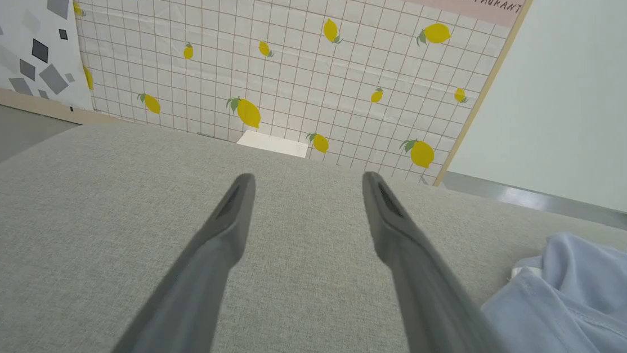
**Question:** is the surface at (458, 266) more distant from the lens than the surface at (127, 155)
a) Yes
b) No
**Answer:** b)

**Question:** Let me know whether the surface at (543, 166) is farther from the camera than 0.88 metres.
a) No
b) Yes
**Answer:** b)

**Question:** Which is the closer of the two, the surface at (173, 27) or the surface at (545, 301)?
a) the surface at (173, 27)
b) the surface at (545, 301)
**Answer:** b)

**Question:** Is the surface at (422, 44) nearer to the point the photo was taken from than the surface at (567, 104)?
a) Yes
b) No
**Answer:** a)

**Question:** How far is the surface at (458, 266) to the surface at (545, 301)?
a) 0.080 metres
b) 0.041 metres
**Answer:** a)

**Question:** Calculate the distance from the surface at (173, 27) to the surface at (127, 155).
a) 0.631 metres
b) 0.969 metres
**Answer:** a)

